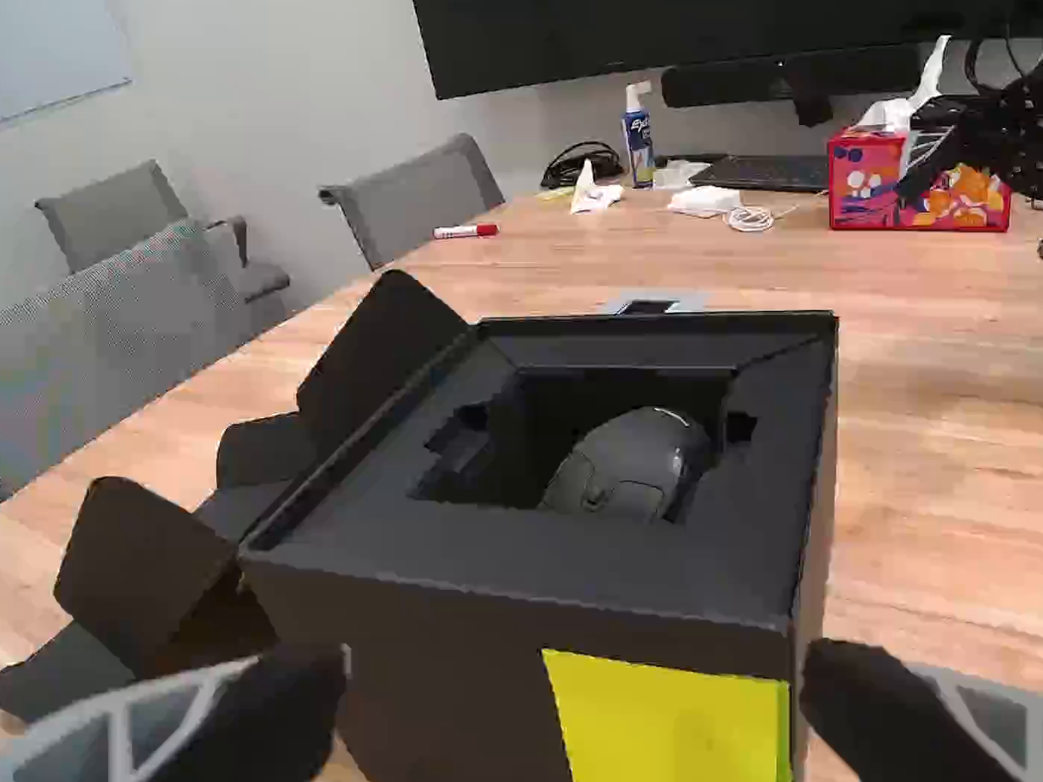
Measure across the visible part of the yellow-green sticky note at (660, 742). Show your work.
True size ~ 7.9 cm
Endpoints: (560, 729), (788, 760)
Size in pixels = sqrt((788 - 560)**2 + (760 - 729)**2) = 230 px
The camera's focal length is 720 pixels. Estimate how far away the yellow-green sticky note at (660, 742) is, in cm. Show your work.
Distance from the camera = focal length * true size / size in pixels = 720 * 7.9 / 230 = 24.7 cm
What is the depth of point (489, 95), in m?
1.662
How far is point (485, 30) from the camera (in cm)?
144.1
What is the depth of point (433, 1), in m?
1.459
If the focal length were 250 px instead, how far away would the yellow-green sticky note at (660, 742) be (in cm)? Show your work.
Distance from the camera = focal length * true size / size in pixels = 250 * 7.9 / 230 = 8.6 cm
